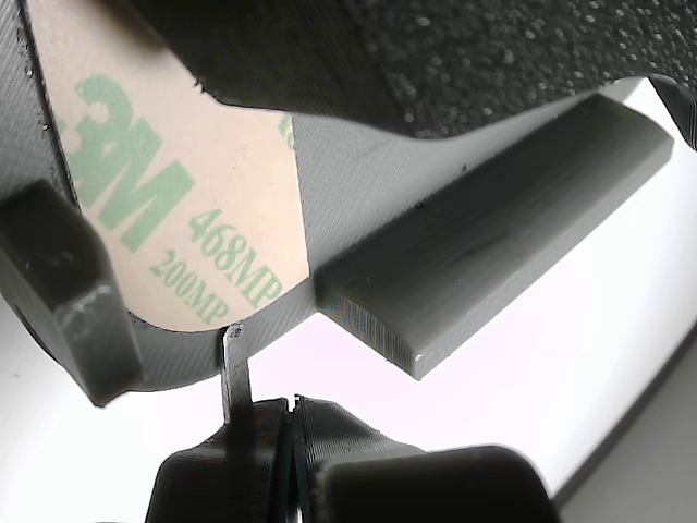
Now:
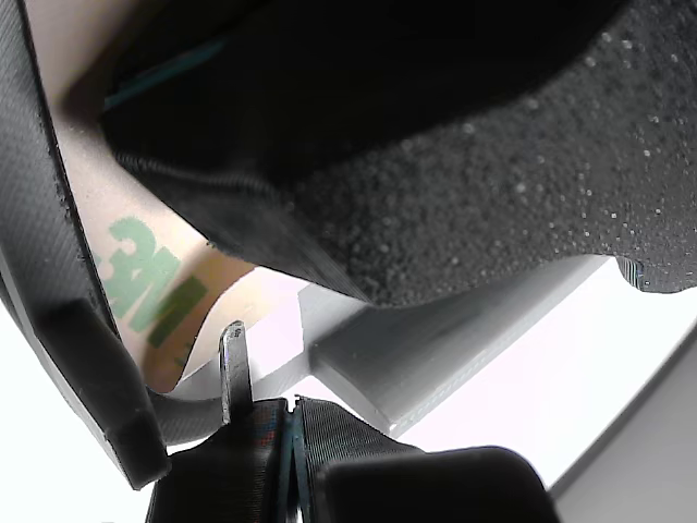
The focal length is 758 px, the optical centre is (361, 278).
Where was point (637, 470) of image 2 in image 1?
[648, 467]
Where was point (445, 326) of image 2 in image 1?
[471, 247]
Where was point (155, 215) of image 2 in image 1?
[132, 73]
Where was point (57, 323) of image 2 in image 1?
[9, 206]
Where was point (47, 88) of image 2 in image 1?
out of view
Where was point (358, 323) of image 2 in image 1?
[372, 246]
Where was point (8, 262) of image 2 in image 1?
out of view
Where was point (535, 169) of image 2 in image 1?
out of view
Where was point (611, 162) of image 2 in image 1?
out of view
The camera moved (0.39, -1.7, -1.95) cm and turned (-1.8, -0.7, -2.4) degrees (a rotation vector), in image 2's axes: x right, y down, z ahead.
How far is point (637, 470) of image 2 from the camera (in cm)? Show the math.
Match in image 1: (648, 467)
Lens distortion: too large to triangulate
Depth by eye ≈ 71.1 cm
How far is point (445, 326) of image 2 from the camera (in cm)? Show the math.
Match in image 1: (471, 247)
Lens distortion: small
Without the rotation = (471, 247) rotated by (1.8, 0.7, 2.4) degrees = (482, 228)
Disparity in y = 228 − 326 = -98 px
Pixels from centre = 228 − 278 = -50 px
Depth = (focal length × move down − pixels from centre × move ahead) / disparity = (758 × (-1.7) − (-50) × (-1.95)) / (-98) = (-1288.6 − 97.5) / (-98) = -1386.1 / (-98) = 14.1 cm
